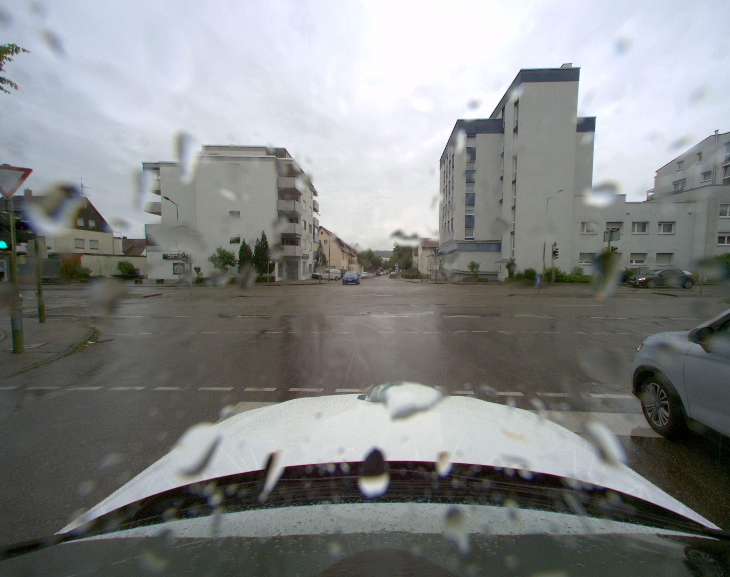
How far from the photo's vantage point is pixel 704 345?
2387mm

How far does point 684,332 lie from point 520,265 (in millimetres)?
31605

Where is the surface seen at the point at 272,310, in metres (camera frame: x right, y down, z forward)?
(-4.49, 1.07, 14.64)

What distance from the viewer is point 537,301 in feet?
52.7

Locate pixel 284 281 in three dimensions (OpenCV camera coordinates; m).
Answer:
(-9.62, -0.81, 36.07)

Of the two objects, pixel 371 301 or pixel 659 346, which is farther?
pixel 371 301

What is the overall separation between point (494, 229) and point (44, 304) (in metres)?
39.9

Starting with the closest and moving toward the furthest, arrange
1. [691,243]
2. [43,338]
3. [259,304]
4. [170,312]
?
[43,338], [170,312], [259,304], [691,243]

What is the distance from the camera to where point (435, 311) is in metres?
13.4

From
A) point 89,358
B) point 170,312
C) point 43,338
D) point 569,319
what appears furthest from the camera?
point 170,312

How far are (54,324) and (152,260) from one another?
28577mm

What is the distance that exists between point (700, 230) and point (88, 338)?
47.5m

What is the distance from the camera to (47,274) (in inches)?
1358

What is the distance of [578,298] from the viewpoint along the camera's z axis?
17.4 m

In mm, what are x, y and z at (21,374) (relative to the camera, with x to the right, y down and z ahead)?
(-6263, 1544, 5736)

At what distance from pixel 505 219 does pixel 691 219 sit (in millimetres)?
18198

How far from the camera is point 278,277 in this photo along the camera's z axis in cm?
3716

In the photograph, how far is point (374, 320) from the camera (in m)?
11.4

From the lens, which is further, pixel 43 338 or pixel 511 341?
pixel 43 338

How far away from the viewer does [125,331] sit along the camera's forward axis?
33.7ft

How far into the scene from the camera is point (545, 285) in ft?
83.6

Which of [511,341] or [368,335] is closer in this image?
[511,341]

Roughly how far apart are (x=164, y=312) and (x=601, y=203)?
3916 cm
